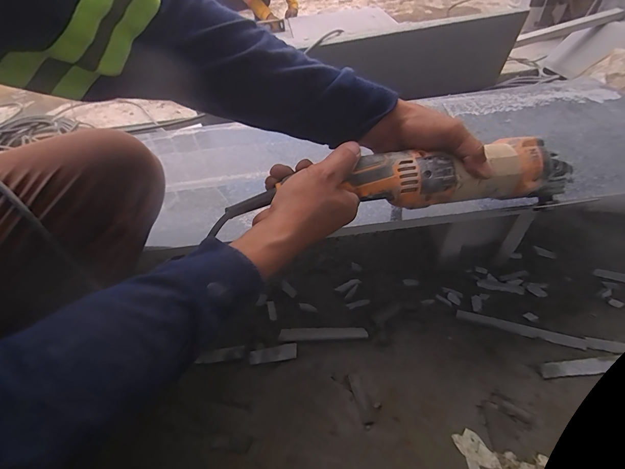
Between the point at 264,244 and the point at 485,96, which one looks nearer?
the point at 264,244

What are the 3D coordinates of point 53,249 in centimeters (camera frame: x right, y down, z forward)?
(-25.7, 1.4, 32.0)

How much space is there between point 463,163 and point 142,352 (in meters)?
0.35

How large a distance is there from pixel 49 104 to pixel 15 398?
2019mm

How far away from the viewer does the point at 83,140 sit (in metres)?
0.35

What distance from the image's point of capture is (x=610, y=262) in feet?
2.02

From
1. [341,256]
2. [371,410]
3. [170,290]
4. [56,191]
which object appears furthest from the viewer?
[341,256]

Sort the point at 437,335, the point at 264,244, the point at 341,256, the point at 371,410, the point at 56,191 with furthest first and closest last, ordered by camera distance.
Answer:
the point at 341,256, the point at 437,335, the point at 371,410, the point at 56,191, the point at 264,244

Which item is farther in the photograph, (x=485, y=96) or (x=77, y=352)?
(x=485, y=96)

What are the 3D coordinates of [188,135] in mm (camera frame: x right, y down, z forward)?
(-274, -220, 712)

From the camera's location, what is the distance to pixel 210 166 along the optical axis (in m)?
0.62

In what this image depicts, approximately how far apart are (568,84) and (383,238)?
529mm

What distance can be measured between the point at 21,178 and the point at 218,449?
0.41 metres

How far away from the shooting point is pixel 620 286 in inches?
22.85

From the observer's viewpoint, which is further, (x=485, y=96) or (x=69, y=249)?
(x=485, y=96)

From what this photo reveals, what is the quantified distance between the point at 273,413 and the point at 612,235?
2.497 feet

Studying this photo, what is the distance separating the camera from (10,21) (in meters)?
0.33

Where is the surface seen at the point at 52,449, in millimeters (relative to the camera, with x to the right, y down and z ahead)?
(-147, 122, 182)

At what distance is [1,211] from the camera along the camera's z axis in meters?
0.30

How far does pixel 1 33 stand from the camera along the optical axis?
33.3 cm

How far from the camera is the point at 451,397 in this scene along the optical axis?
0.47m

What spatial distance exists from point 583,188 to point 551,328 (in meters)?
0.23

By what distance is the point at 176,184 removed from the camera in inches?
22.54
